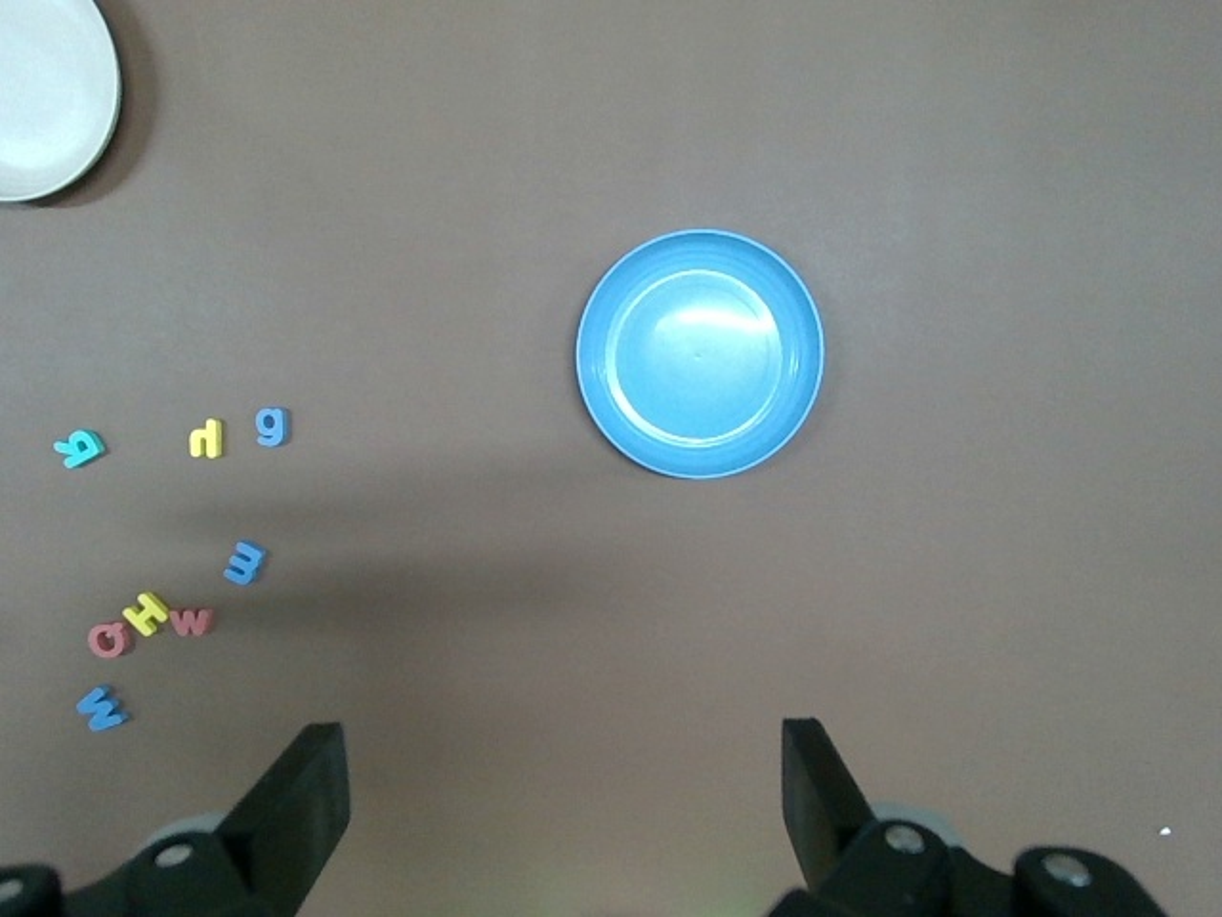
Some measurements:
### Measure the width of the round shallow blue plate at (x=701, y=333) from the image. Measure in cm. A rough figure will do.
The round shallow blue plate at (x=701, y=333): about 20 centimetres.

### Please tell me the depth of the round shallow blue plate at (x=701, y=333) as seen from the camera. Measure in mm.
Approximately 607 millimetres.

